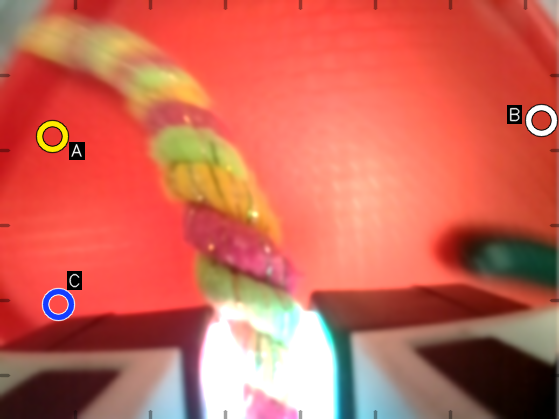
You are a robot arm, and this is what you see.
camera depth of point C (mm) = 137
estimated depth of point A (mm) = 122
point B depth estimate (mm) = 115
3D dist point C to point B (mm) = 243
